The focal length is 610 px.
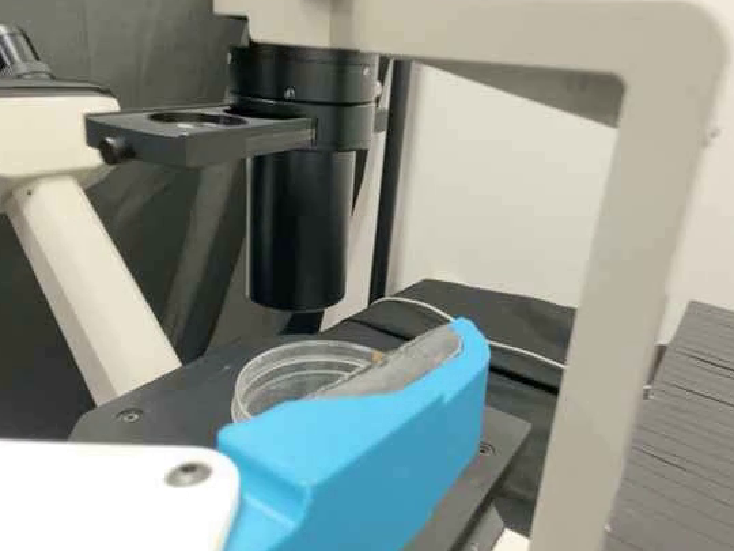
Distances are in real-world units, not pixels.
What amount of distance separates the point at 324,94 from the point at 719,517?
0.29 metres

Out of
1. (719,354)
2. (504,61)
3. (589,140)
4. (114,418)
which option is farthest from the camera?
(589,140)

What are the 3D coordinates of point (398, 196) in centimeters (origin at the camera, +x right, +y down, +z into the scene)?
(5.4, -13.3, 102.4)

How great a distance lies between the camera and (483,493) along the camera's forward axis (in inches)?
11.03

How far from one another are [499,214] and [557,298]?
156 mm

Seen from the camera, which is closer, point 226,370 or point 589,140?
point 226,370

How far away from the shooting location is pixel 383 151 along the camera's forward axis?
999mm

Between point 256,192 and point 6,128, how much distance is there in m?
0.19

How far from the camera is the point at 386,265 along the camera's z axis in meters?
1.04

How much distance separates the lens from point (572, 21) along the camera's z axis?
162 mm

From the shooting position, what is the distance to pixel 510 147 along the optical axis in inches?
35.47

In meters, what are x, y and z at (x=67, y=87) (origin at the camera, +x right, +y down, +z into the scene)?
(-0.181, -0.114, 0.375)

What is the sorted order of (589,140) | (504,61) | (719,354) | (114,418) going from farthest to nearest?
(589,140), (719,354), (114,418), (504,61)

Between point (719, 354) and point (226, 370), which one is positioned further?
point (719, 354)

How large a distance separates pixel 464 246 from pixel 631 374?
81.0cm

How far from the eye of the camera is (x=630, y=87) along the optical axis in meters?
0.16

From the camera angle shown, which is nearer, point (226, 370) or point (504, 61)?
point (504, 61)

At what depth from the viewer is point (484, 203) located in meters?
0.95

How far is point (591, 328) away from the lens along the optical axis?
0.616 feet

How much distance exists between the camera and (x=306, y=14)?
20.4cm

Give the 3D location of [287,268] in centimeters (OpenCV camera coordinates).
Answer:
(-3.2, -0.3, 24.9)

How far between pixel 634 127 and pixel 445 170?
817mm
